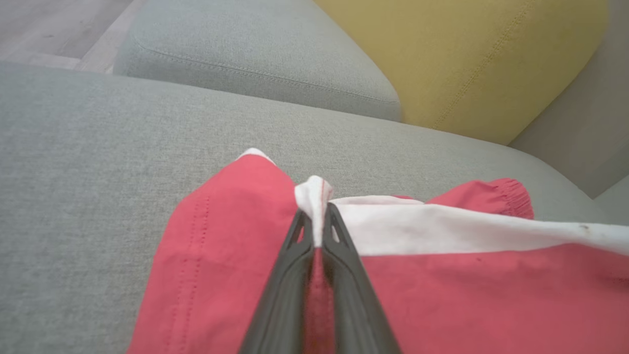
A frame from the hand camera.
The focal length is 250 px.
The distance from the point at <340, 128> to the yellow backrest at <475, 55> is 389 mm.
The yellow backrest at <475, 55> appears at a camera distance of 480 mm.
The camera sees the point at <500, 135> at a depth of 610 mm.
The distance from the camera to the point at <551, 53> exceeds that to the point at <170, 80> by 83 mm.
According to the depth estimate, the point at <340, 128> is 282 mm from the camera.
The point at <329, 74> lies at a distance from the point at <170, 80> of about 272 mm.
